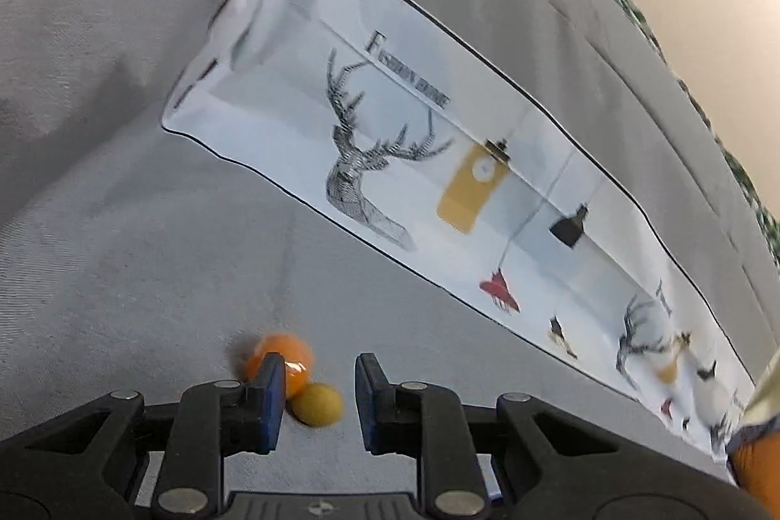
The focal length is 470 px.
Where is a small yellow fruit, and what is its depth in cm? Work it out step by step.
Location: (317, 403)
Endpoints: (299, 422), (337, 391)
Size in the image = √((337 - 299)² + (422 - 391)²) = 49 px
Physical size ≈ 2.9 cm
Depth = focal length · physical size / size in the image = 470 · 2.9 / 49 = 27.8 cm
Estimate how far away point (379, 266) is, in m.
0.461
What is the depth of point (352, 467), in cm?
26.2
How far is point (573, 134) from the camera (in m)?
0.571
